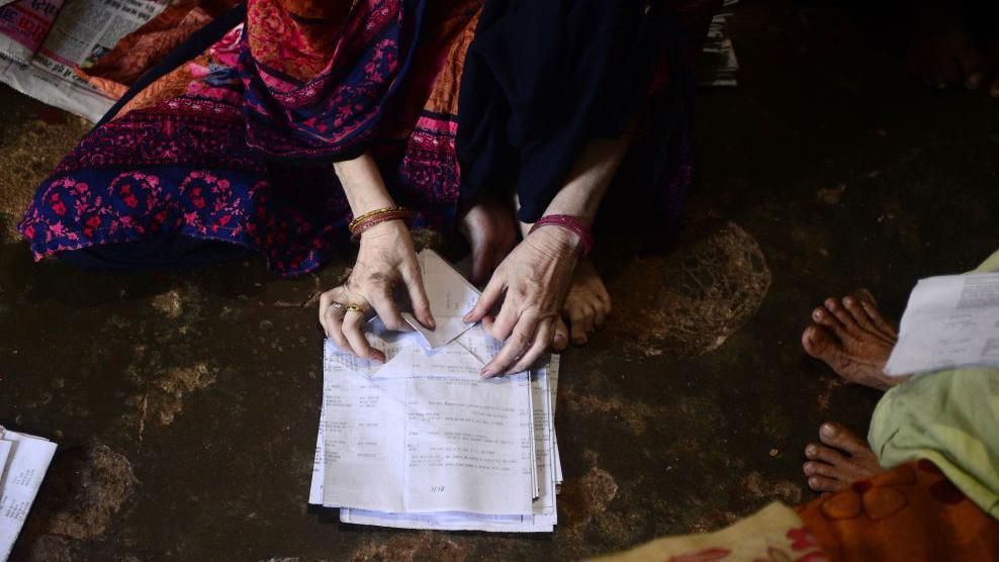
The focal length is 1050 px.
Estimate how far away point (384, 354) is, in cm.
113.7
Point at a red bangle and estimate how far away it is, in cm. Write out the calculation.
Pixel: (569, 226)
Opposite edges: (541, 217), (593, 239)
Span in the image = √((593 - 541)² + (239 - 217)²) = 56 px
Physical span ≈ 6.0 cm
Depth = focal length × physical span / span in the image = 1050 × 6.0 / 56 = 112.5 cm
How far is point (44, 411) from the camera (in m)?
1.15
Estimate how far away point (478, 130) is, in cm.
112.3
